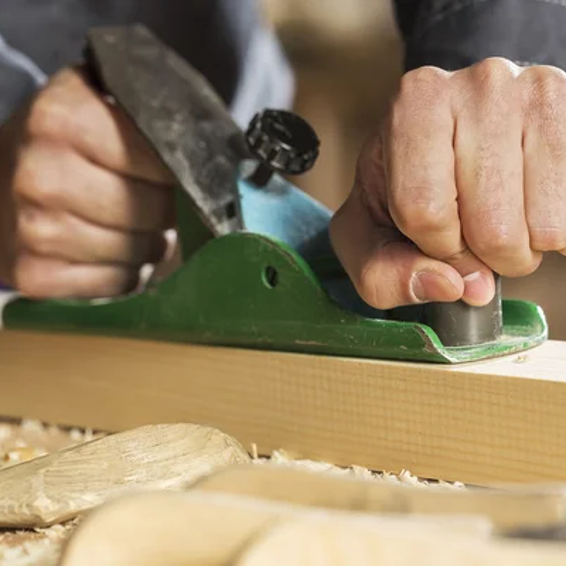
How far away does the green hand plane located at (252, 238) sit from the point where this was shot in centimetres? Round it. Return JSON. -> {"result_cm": 56}
